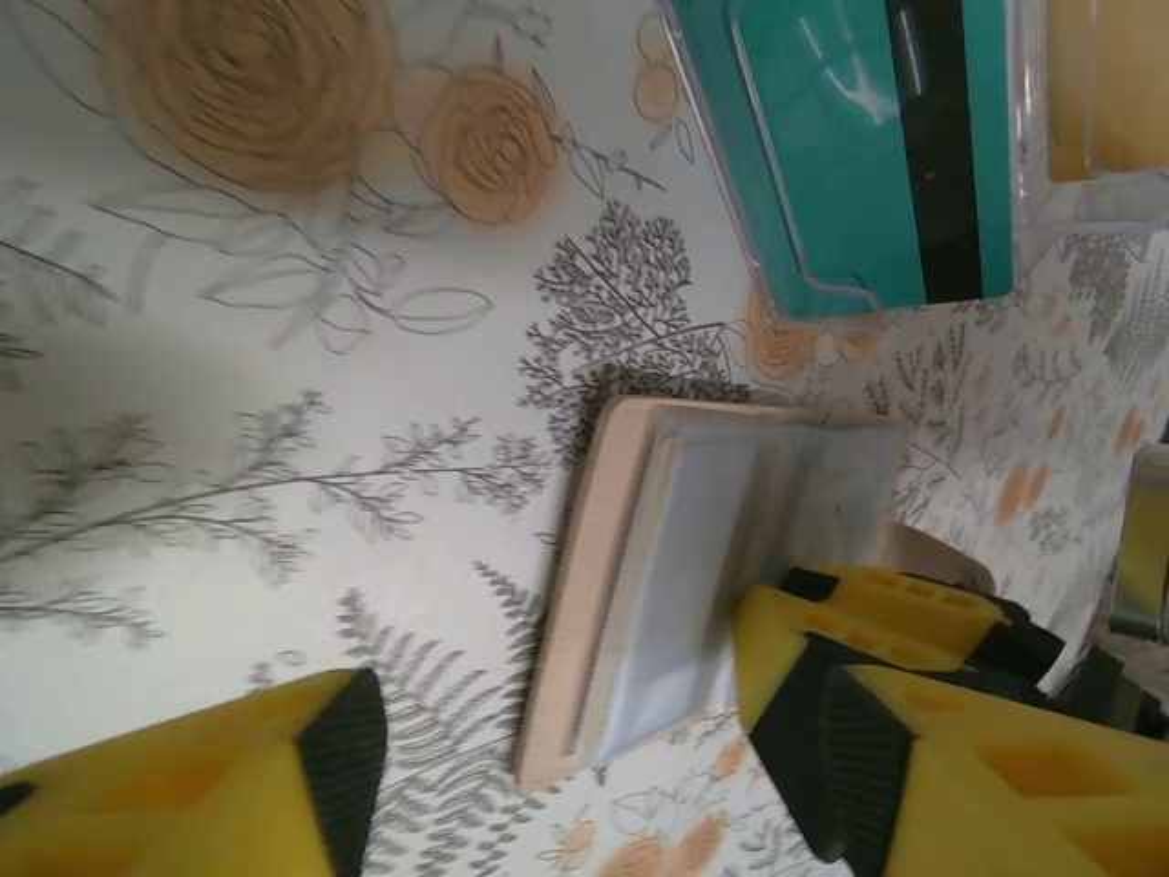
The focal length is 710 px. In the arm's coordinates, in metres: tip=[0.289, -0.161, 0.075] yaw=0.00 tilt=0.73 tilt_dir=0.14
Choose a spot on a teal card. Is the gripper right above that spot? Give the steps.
Teal card: pixel (859, 147)
Spot straight below the gripper: (388, 537)
Offset right in the image ≈ 0.099 m
Offset up in the image ≈ 0.069 m
Image right, in the arm's axes = (cos(yaw), sin(yaw)) = (cos(0.00), sin(0.00)) = (1.000, 0.000)
Image up, in the arm's axes = (-sin(yaw), cos(yaw)) = (0.000, 1.000)
Move = offset right * image right + offset up * image up = 0.099 * (1.000, 0.000) + 0.069 * (0.000, 1.000) = (0.099, 0.069) m
Goal = tip + move = (0.289, -0.161) + (0.099, 0.069) = (0.388, -0.092) m
Length of the move = sqrt(0.099^2 + 0.069^2) = 0.121 m
Lined up (within 0.02 m)? 0.121 >= 0.02, so no
